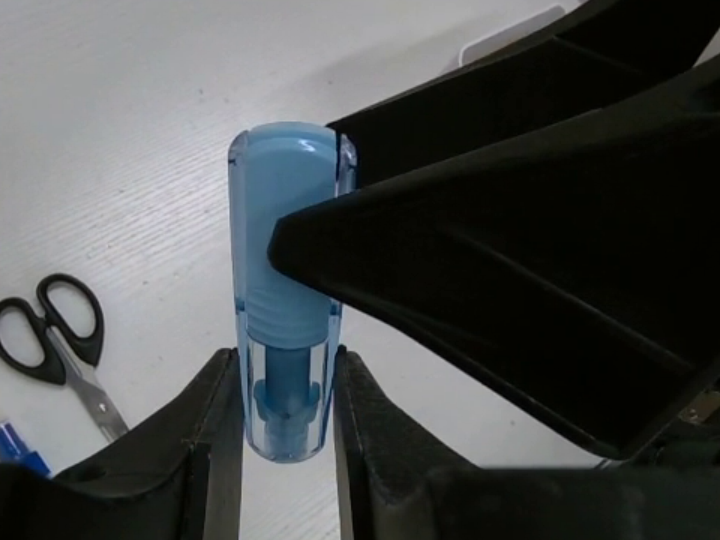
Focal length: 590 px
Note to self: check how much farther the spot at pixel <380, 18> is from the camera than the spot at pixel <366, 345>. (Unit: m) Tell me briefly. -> 0.068 metres farther.
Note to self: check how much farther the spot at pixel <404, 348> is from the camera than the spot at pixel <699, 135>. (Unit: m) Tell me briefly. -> 0.350 metres farther.
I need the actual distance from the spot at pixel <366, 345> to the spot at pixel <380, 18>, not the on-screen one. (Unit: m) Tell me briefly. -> I'd say 0.271 metres.
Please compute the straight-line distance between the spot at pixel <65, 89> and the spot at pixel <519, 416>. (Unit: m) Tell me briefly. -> Around 0.407 metres, point to point.
